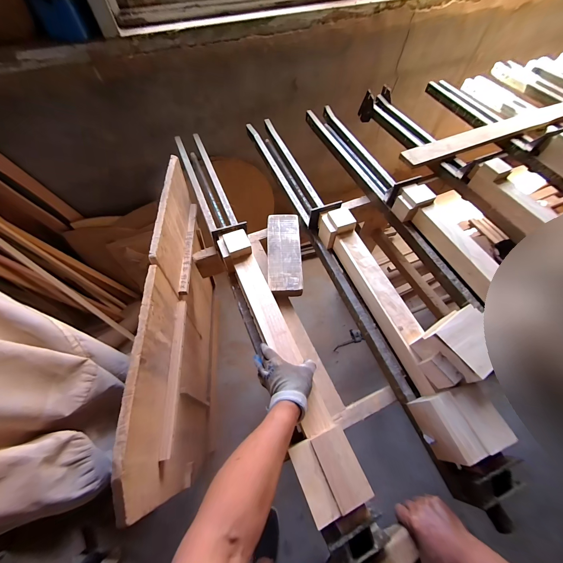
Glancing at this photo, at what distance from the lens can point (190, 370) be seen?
849mm

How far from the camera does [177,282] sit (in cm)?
77.2

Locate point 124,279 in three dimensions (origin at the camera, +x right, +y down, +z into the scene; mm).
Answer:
(-871, -8, 1376)

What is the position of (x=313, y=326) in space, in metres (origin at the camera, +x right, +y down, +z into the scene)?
(0.190, 0.268, 1.488)

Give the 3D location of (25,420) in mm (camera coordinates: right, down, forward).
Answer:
(-474, 257, 459)

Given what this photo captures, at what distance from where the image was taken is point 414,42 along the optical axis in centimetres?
120.3

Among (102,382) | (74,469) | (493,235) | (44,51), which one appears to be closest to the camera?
(74,469)

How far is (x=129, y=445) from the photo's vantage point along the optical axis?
433mm

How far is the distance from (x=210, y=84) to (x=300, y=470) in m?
1.360

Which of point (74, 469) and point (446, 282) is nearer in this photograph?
point (74, 469)

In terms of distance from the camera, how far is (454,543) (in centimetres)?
43.1

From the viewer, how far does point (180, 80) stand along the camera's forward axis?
0.991m

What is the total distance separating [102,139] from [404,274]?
146.6 cm

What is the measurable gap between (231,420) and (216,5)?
6.051 feet

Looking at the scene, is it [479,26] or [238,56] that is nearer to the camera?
[238,56]

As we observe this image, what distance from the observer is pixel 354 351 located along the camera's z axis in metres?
1.312

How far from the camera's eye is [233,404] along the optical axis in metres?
1.368

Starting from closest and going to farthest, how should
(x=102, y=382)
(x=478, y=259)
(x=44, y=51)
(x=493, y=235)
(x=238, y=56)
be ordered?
1. (x=102, y=382)
2. (x=478, y=259)
3. (x=44, y=51)
4. (x=238, y=56)
5. (x=493, y=235)

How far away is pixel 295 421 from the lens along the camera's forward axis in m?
0.461

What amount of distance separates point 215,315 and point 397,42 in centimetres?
161.0

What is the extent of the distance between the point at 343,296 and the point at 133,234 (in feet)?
3.906

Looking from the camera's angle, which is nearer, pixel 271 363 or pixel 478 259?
pixel 271 363

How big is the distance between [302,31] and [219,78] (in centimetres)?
40.1
